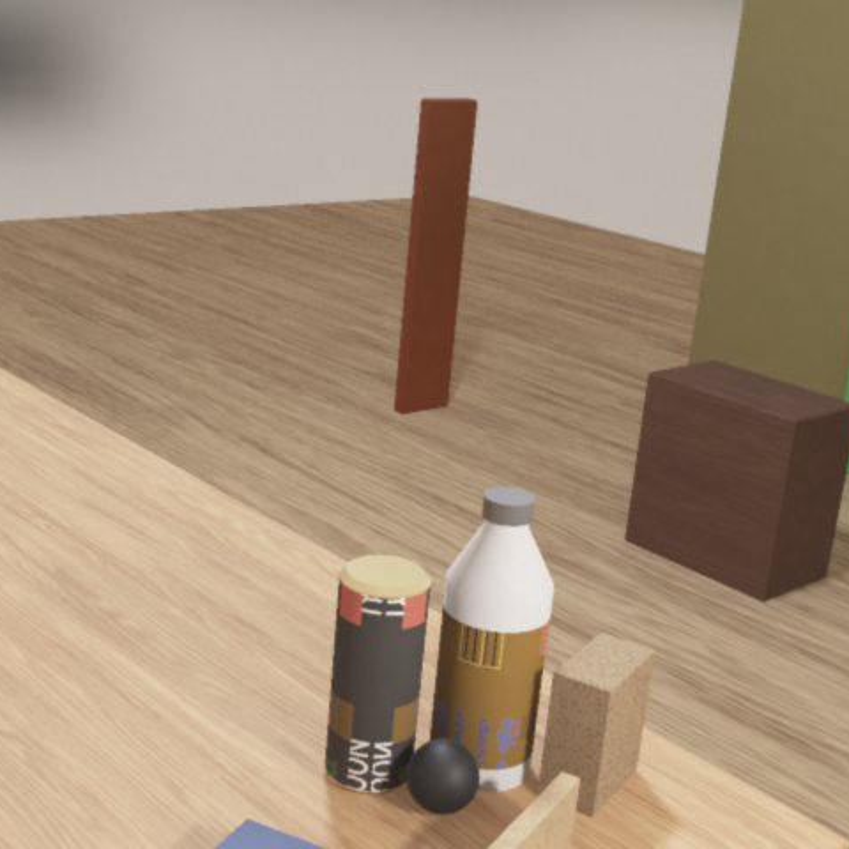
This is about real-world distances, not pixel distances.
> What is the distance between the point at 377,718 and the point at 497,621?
3.5 inches
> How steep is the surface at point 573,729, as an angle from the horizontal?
90°
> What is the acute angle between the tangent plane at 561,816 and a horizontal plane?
90°
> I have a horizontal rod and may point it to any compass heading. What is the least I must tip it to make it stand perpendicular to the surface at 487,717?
0°
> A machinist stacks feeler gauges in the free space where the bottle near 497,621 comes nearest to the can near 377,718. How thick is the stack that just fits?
0.5 inches
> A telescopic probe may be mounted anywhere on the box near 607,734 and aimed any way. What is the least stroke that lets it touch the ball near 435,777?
1.6 inches
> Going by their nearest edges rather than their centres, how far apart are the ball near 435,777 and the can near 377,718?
0.2 inches
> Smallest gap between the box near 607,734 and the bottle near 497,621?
0.5 inches
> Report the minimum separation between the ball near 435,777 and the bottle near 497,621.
0.2 inches
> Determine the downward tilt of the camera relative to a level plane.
18°
